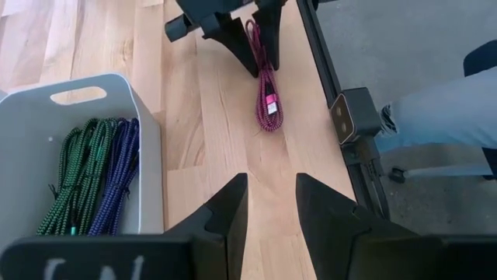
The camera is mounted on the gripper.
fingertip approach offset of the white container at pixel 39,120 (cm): 17.0
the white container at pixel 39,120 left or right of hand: left
